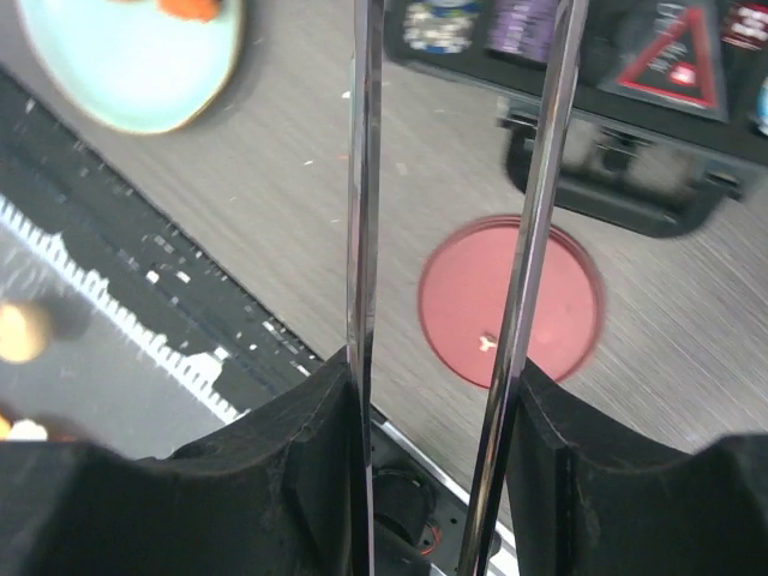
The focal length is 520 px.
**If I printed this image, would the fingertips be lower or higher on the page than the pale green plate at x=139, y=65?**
The fingertips are lower in the image.

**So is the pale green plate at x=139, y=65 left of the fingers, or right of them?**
Left!

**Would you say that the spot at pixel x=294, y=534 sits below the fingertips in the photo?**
Yes.

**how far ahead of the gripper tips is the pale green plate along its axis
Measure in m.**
Around 0.322 metres to go.

